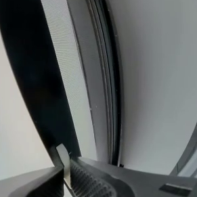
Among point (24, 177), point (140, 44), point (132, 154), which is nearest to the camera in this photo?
point (24, 177)

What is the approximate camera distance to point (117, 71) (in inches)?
13.40

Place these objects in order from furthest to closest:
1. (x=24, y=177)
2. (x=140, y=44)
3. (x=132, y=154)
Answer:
(x=132, y=154) > (x=140, y=44) > (x=24, y=177)

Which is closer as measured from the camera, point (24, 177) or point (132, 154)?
point (24, 177)

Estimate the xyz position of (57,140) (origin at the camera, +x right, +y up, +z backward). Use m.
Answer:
(-0.041, -0.044, -0.094)

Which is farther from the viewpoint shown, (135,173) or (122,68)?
(122,68)

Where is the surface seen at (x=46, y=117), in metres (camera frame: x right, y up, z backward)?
(-0.049, -0.019, -0.088)

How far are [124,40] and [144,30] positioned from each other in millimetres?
67

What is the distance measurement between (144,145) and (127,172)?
0.40 metres

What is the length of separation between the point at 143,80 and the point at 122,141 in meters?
0.26

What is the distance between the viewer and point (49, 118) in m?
0.09

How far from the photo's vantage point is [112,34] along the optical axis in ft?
0.98

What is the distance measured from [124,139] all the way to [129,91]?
8.17 inches

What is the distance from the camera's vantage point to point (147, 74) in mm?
321

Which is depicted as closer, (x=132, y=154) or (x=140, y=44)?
(x=140, y=44)

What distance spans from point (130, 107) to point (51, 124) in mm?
328

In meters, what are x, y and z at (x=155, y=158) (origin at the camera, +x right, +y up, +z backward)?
(0.259, -0.244, -0.398)

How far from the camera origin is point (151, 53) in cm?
29.6

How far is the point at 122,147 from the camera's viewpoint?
0.45 m

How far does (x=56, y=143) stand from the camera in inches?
3.66

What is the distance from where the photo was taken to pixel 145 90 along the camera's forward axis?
0.34 metres

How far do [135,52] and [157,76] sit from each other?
96 millimetres

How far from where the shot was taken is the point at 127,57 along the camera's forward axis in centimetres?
32.4
